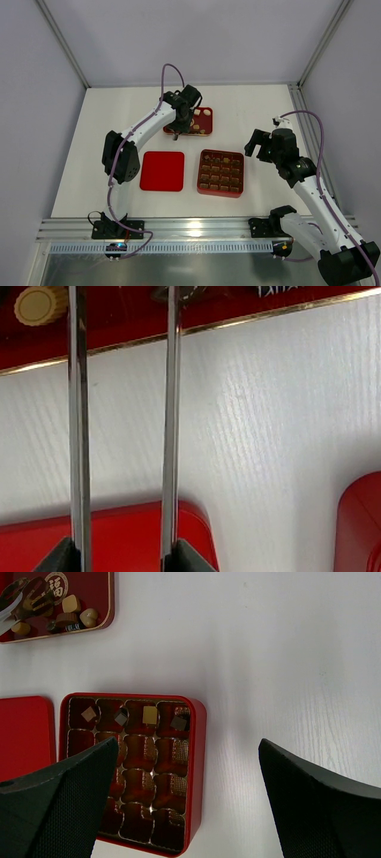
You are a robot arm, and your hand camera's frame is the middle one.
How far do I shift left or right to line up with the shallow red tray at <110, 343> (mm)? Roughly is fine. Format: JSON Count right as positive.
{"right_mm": -7}

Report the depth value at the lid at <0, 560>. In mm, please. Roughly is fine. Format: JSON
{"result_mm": 298}

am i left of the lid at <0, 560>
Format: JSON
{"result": false}

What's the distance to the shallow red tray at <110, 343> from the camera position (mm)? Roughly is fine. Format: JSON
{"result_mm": 208}

